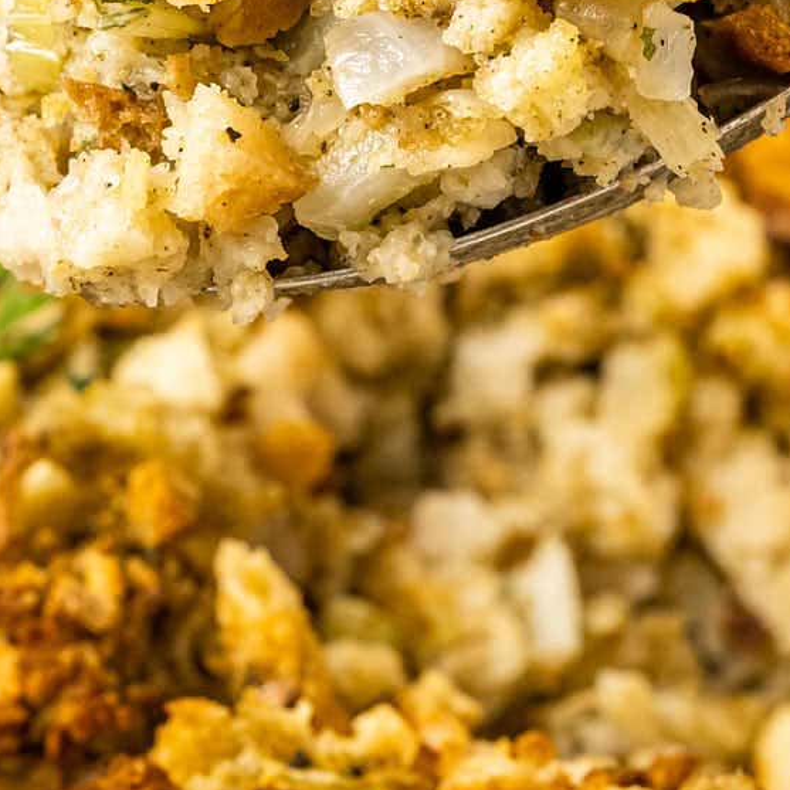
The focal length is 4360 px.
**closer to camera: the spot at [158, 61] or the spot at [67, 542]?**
The spot at [158, 61].

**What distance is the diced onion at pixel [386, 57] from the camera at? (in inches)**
13.7 inches.

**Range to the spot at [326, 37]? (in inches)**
13.9 inches.

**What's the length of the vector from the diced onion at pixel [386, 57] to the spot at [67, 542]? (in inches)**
3.2 inches.

